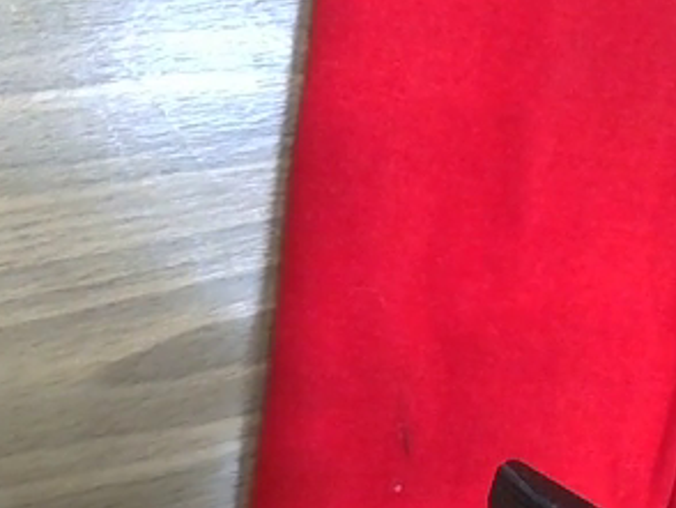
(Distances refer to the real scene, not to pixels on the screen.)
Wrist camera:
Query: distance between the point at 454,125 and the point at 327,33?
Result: As the crow flies, the point at 454,125 to the point at 327,33 is 34 mm.
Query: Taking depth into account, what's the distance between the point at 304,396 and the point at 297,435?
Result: The distance separating the point at 304,396 and the point at 297,435 is roughly 9 mm.
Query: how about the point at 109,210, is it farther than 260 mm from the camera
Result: No
